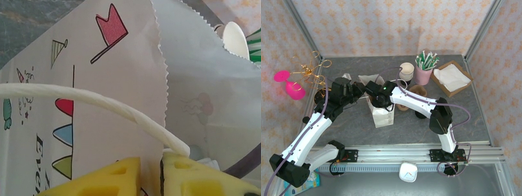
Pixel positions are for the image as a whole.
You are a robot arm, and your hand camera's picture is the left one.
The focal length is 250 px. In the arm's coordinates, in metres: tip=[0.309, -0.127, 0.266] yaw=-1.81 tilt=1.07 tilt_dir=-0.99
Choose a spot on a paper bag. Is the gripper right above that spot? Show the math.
Paper bag: at (103, 84)
Spot straight below the gripper: (153, 165)
Error right in the image ≈ 0.003 m
Error up in the image ≈ 0.036 m
Image right, in the arm's axes = (cos(yaw), sin(yaw)) = (cos(-1.81), sin(-1.81)) = (-0.237, -0.972)
Image up, in the arm's axes = (-sin(yaw), cos(yaw)) = (0.972, -0.237)
Move = error right * image right + error up * image up = 0.003 * (-0.237, -0.972) + 0.036 * (0.972, -0.237) = (0.034, -0.011) m
Goal = tip + move = (0.309, -0.127) + (0.034, -0.011) = (0.343, -0.138) m
Distance to move = sqrt(0.034^2 + (-0.011)^2) = 0.036 m
Lined up (within 0.02 m)? 0.036 >= 0.02, so no
